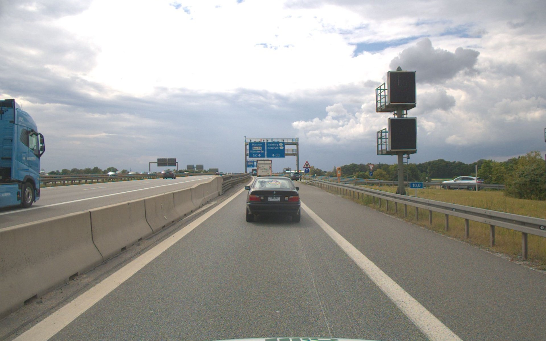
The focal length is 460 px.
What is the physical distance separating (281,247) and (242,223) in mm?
4566

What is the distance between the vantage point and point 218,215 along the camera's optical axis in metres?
15.9

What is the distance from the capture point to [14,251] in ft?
17.0

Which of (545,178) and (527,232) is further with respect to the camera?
(545,178)

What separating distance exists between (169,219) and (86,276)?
20.6 ft

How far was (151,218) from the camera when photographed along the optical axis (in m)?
11.5

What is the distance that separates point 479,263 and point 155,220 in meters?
7.63

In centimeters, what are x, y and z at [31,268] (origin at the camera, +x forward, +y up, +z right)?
(552, -116, -295)

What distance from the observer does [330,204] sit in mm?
21908

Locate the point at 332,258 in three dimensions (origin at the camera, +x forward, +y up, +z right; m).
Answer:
(8.09, -1.53, 0.97)

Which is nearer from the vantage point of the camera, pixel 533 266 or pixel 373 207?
pixel 533 266

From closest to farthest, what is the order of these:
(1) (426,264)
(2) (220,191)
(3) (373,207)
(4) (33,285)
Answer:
1. (4) (33,285)
2. (1) (426,264)
3. (3) (373,207)
4. (2) (220,191)

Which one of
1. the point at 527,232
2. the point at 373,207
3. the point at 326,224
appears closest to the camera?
the point at 527,232

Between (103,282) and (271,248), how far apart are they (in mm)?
3642

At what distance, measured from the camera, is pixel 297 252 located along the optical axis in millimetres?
8779

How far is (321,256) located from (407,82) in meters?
17.0

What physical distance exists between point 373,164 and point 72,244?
68715 mm

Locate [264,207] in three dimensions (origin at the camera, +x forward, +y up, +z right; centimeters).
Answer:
(1264, -105, -37)

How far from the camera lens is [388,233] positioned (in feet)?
38.6

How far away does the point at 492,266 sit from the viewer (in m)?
7.63

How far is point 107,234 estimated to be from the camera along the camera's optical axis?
27.1ft

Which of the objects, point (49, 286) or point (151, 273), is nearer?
point (49, 286)

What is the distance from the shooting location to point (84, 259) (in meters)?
6.83
